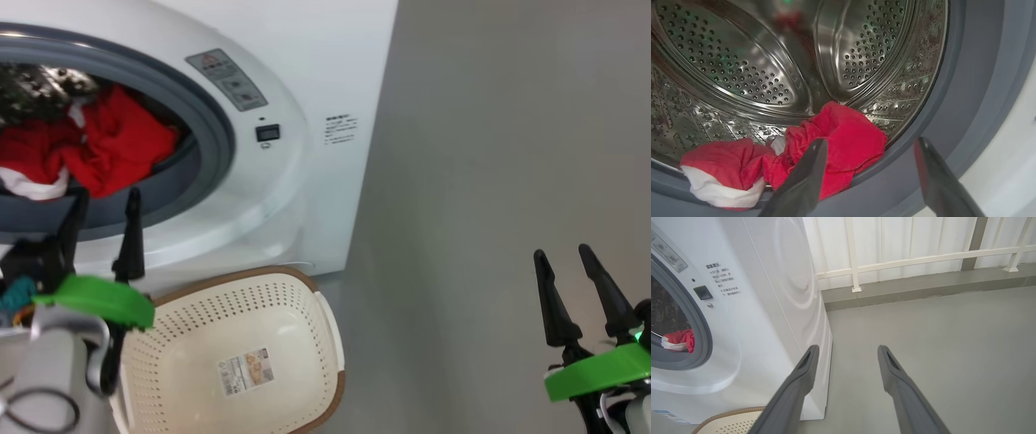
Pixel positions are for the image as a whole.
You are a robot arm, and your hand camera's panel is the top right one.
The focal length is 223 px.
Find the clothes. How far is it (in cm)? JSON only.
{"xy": [842, 145], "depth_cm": 22.5}
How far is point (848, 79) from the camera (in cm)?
48.0
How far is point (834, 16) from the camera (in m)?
0.412
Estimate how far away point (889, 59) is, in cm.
46.6
